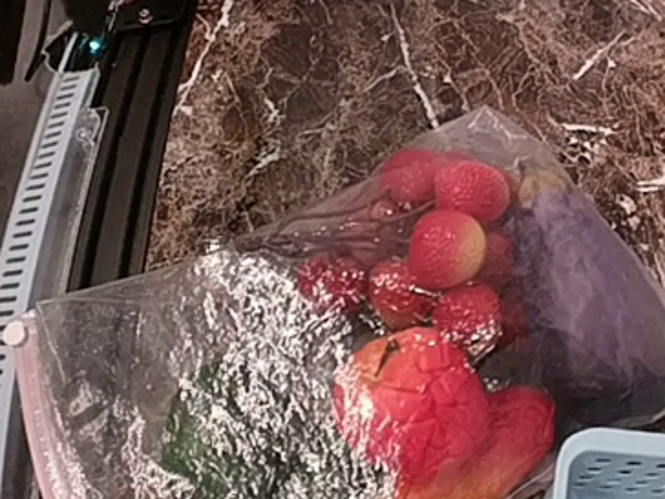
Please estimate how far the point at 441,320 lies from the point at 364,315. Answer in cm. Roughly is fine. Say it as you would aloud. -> Four centimetres.
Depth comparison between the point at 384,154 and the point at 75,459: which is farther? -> The point at 384,154.
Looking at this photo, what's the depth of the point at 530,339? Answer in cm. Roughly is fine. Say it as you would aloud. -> Twenty-eight centimetres.
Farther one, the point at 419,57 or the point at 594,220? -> The point at 419,57.
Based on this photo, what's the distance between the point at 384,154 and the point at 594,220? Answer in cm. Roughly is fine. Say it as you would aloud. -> Seventeen centimetres.
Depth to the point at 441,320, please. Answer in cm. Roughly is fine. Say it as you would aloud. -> Twenty-nine centimetres.
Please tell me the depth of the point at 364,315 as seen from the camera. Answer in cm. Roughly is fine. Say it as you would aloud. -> Thirty centimetres.
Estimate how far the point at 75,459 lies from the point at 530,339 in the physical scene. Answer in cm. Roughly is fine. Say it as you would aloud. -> Twenty-three centimetres.
